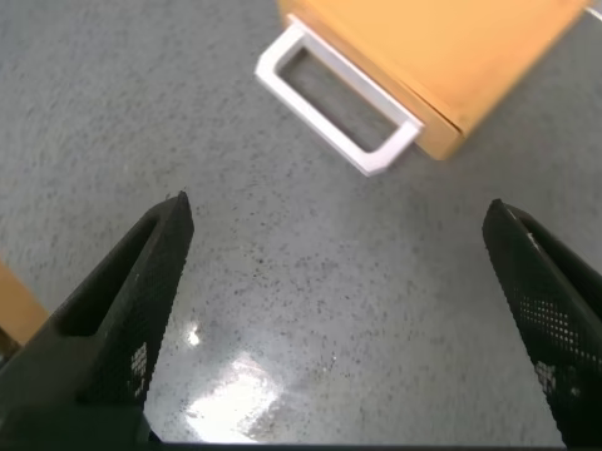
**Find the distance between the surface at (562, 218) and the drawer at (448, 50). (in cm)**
18 cm.

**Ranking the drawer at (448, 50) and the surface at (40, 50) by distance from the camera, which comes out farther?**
The surface at (40, 50).

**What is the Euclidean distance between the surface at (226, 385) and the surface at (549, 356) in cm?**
32 cm.

